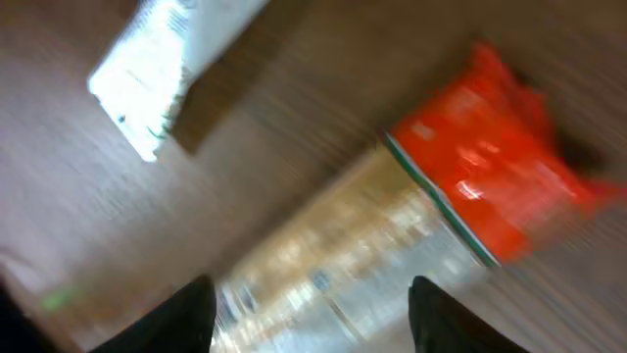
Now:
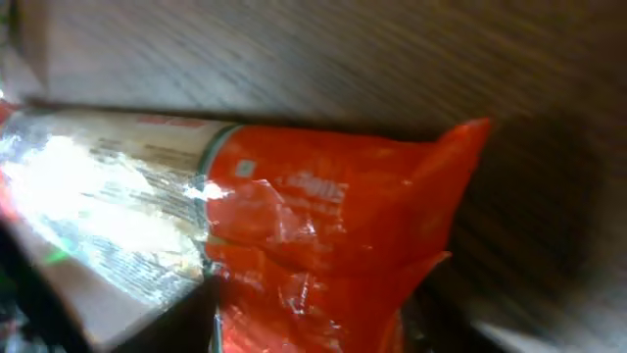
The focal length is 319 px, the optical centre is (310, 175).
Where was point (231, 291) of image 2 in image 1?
moved
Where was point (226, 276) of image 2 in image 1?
moved
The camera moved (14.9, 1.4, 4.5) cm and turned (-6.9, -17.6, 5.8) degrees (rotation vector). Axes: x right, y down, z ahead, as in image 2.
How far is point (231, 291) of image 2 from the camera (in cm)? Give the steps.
In image 1: it moved, so can't triangulate
Depth by eye: about 8.2 cm
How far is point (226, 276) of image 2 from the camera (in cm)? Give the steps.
In image 1: it moved, so can't triangulate
Depth by eye: about 8.2 cm
